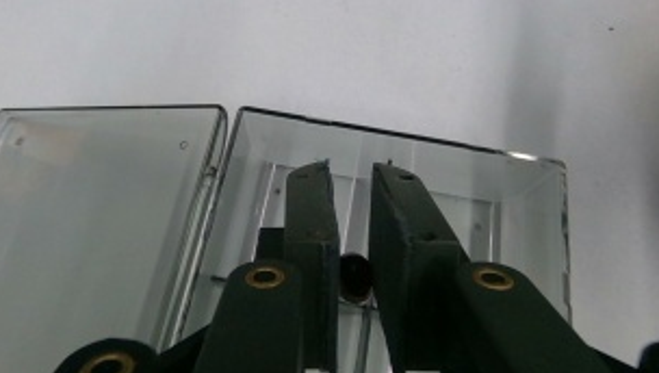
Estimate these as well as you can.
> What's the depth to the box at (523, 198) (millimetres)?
207mm
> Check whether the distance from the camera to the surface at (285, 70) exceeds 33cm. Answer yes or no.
No
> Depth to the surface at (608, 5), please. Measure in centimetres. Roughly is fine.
26cm
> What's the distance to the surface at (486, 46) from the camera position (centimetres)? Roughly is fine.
25cm
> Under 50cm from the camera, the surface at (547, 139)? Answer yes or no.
Yes
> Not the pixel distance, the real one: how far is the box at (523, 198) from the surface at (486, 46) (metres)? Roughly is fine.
0.09m
